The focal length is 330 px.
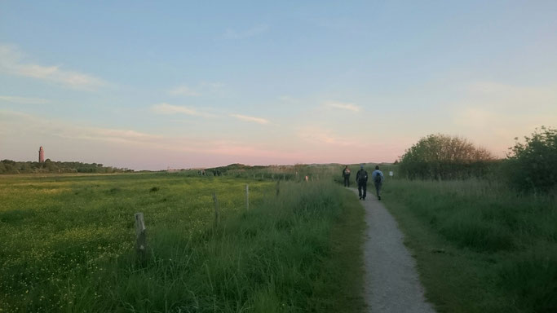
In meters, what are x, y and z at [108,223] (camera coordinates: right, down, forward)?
(-6.56, 2.60, 12.76)

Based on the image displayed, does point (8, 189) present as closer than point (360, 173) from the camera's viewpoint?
No

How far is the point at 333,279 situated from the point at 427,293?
164cm

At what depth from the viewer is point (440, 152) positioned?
3097 centimetres

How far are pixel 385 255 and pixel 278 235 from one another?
8.80 ft

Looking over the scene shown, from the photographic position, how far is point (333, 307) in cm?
523

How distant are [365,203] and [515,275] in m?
12.3

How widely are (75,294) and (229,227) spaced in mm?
5000

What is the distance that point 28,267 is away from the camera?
6.57 meters

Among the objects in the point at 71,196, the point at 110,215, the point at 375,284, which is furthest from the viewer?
the point at 71,196

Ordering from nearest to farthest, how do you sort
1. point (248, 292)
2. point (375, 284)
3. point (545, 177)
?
point (248, 292) → point (375, 284) → point (545, 177)

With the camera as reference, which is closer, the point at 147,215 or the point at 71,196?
the point at 147,215

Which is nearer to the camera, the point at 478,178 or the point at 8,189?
the point at 478,178

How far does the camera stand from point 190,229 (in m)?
9.38

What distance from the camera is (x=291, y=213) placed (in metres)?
11.6

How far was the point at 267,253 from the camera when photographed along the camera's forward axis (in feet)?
22.4

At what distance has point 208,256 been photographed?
6.58 m

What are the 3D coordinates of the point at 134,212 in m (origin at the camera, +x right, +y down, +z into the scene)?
(-6.98, 2.70, 15.96)

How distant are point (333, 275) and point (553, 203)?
27.6ft

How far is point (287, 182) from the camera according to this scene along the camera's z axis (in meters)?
22.4

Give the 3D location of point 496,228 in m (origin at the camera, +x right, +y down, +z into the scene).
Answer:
(5.81, 1.93, 8.80)

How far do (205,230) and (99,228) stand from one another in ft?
14.8

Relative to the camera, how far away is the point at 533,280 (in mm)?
5316
